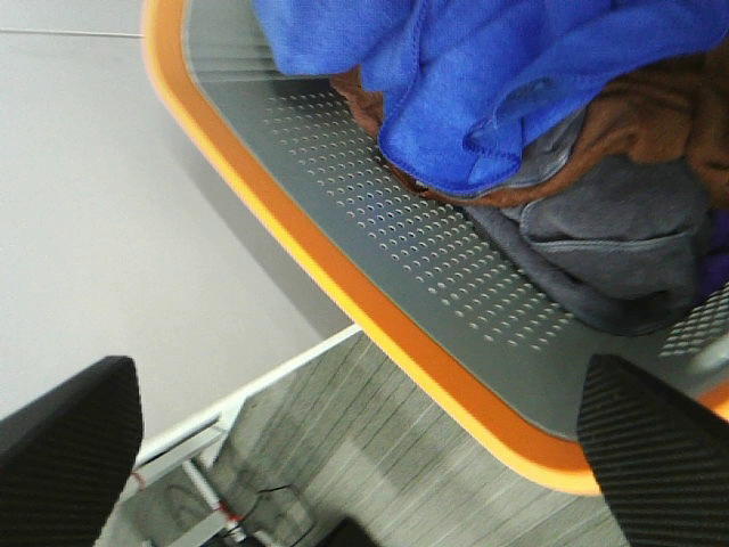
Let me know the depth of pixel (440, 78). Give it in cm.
34.6 cm.
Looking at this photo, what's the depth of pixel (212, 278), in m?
0.471 m.
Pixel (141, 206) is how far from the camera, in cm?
48.2 cm.
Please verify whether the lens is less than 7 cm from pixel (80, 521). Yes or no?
No.
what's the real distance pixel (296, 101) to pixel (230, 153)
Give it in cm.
10.3 cm.
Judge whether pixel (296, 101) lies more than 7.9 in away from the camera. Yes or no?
Yes.
